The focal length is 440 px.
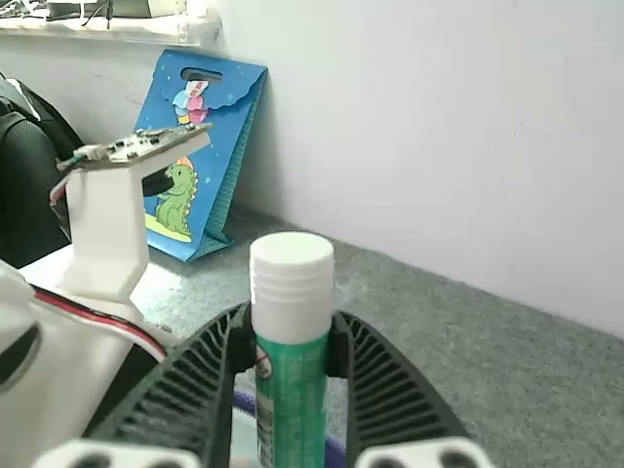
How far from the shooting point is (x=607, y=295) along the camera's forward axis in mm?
430

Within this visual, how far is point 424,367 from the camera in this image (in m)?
0.396

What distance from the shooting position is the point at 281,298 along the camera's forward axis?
114mm

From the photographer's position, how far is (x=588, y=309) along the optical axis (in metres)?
0.446

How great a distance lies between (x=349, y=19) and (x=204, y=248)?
337mm

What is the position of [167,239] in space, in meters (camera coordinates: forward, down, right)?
(0.626, 0.007, -0.218)

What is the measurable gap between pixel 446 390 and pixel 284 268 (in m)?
0.312

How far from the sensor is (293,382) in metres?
0.122

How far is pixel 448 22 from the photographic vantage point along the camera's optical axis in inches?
16.00

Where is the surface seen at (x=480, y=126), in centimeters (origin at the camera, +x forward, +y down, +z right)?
(43.2, -10.6, 15.6)

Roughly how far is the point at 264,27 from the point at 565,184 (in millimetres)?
379

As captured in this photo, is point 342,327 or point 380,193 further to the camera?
point 380,193

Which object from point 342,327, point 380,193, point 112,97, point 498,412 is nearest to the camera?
point 342,327

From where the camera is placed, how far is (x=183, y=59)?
62.6cm

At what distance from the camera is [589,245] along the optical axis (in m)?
0.420

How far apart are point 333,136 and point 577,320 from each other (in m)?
0.339

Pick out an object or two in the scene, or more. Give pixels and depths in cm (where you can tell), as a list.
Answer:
- pale wall (439, 128): 45.9 cm
- blue gift bag (200, 157)

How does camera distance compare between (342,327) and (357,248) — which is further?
(357,248)
